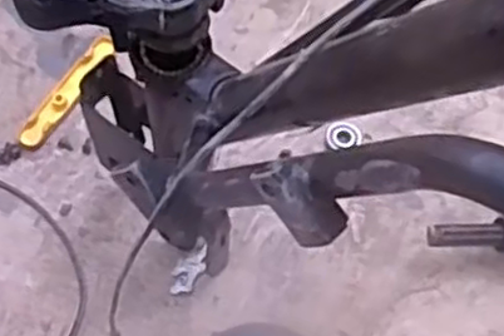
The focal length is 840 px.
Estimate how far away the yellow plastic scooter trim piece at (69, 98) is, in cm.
88.6
